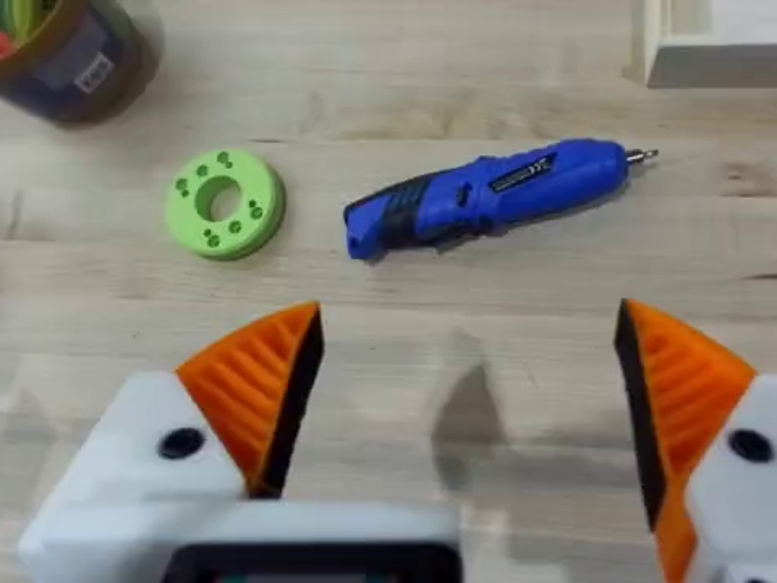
**Can I get the width of the lime-green disc at (229, 237), in centimetres? No need to be exact.**
9cm.

**Would the bright blue pen-shaped electric screwdriver make it through a 6.4cm-wide passage? Write 1 for yes and 0 for no.**
1

**From the image, estimate how long the bright blue pen-shaped electric screwdriver really is. Give it in centimetres. No need to be exact.**
23cm.

**What distance is the lime-green disc at (229, 237) from the camera at, in centimetres? No need to be exact.**
44cm.

**Let me check the distance from the lime-green disc at (229, 237) to the bucket at (63, 75). Give it in centimetres. No need to be exact.**
18cm.

